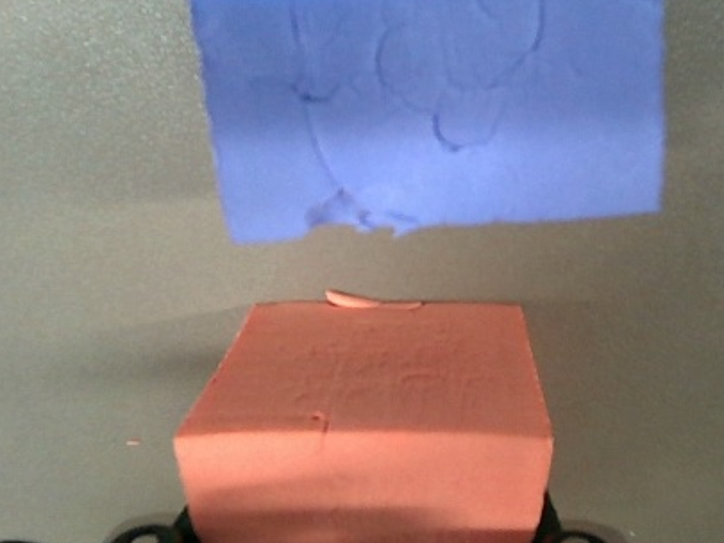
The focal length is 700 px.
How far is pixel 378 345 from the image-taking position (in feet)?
0.469

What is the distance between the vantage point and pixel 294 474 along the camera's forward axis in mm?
117

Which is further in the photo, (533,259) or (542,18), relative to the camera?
(533,259)

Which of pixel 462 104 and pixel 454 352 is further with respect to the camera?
pixel 454 352

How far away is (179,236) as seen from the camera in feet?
0.536

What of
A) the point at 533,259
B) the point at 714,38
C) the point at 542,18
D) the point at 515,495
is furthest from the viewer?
the point at 533,259

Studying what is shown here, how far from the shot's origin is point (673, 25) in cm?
13.7

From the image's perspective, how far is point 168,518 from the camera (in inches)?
7.62

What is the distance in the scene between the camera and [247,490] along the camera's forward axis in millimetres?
119

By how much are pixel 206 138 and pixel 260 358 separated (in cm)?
5.0

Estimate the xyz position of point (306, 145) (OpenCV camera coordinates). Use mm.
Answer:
(-7, -17, 93)

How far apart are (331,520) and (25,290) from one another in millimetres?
99

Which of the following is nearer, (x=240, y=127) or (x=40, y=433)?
(x=240, y=127)

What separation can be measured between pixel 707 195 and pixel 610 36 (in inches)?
3.13

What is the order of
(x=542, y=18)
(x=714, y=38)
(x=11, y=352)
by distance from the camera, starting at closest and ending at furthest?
1. (x=542, y=18)
2. (x=714, y=38)
3. (x=11, y=352)

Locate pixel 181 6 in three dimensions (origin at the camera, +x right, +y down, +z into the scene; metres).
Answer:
(-0.037, -0.055, 0.144)

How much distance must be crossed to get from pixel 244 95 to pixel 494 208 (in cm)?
3.7

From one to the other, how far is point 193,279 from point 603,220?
96 mm

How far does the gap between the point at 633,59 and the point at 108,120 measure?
11.4cm

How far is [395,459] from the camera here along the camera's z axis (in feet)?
0.376

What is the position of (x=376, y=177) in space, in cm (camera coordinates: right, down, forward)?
(0.2, -1.3, 9.4)

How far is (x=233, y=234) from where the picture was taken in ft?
0.317

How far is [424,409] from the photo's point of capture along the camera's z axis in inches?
4.69
